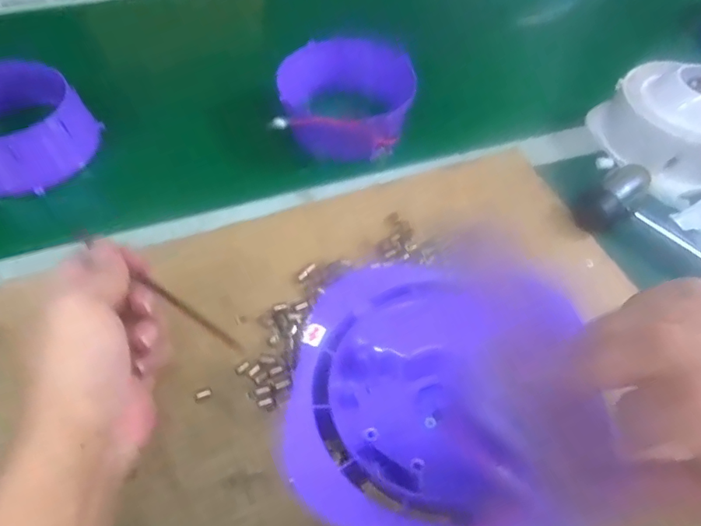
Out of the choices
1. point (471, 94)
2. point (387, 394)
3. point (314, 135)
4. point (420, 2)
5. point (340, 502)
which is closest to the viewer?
point (340, 502)

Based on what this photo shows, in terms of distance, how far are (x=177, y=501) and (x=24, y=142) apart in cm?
33.8

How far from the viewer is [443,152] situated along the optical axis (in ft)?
4.38

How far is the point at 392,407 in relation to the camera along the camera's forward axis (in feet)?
0.82

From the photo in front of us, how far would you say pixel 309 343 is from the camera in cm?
24.3

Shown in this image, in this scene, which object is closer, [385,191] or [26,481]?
[26,481]

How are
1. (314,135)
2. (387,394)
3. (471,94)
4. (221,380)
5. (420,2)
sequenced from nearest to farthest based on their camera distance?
(387,394) → (221,380) → (314,135) → (420,2) → (471,94)

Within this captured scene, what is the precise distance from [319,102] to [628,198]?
0.998 feet

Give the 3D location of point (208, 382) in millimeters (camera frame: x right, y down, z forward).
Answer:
(-92, 77, 310)

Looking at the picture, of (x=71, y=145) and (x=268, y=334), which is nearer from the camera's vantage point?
(x=268, y=334)

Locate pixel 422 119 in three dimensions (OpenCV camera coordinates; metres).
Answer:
(0.189, -0.376, 1.283)

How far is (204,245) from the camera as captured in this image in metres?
0.37

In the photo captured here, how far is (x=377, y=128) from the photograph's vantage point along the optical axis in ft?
1.49

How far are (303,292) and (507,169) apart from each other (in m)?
0.22

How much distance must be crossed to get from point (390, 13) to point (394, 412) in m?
1.10

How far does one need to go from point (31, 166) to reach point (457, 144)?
41.85 inches

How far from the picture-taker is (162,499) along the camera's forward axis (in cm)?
27.0

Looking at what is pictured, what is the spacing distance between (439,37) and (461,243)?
925mm

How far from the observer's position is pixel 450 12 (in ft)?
3.57

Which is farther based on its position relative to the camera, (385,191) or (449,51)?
(449,51)

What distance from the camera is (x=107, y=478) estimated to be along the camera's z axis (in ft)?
0.73

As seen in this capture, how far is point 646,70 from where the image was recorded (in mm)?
484

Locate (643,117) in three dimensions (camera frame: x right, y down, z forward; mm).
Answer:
(271, -135, 451)
